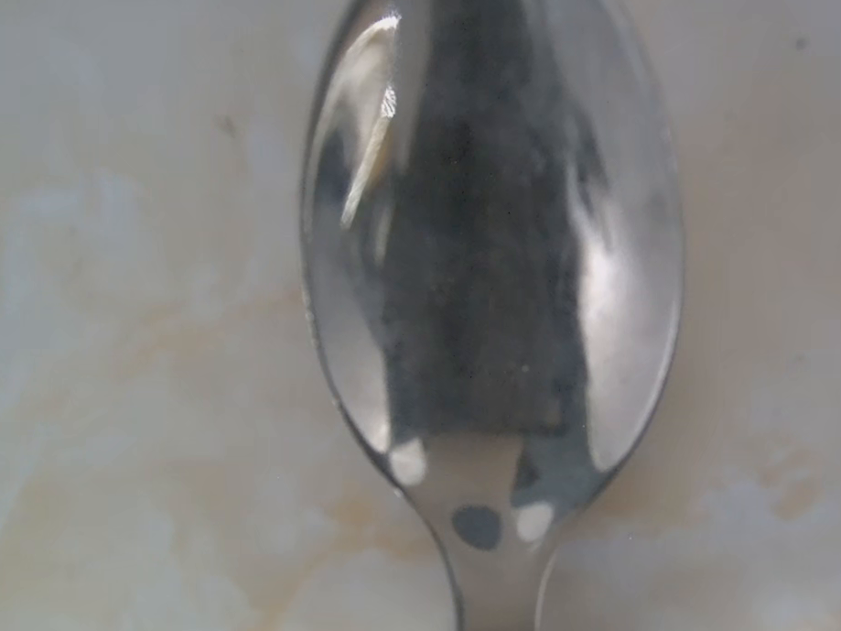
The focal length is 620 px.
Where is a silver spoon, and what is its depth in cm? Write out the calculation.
Pixel: (490, 216)
Endpoints: (342, 411), (652, 411)
Span in the image = 652 − 342 = 310 px
True span ≈ 4.0 cm
Distance = focal length × true span ÷ span in the image = 620 × 4.0 ÷ 310 = 8.0 cm
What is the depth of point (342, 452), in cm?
9.1
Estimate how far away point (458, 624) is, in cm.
8.9
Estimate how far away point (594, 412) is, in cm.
7.8
